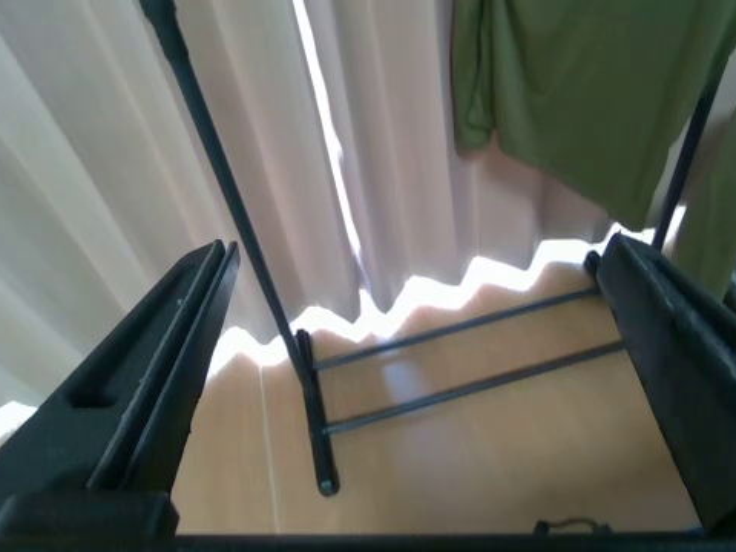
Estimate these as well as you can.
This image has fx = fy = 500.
### The surface at x=319, y=267 or the surface at x=724, y=204, farther from camera?
The surface at x=319, y=267.

### Would you say the surface at x=423, y=97 or the surface at x=502, y=180 is farther from the camera?
The surface at x=502, y=180.

### Relative to the camera, is the surface at x=88, y=224 farther off than the surface at x=292, y=241?
No.

### The surface at x=420, y=172 — depth?
94.8 cm.

### What is the Euclidean distance between the surface at x=420, y=172 and the surface at x=319, y=267?
30.3 cm.

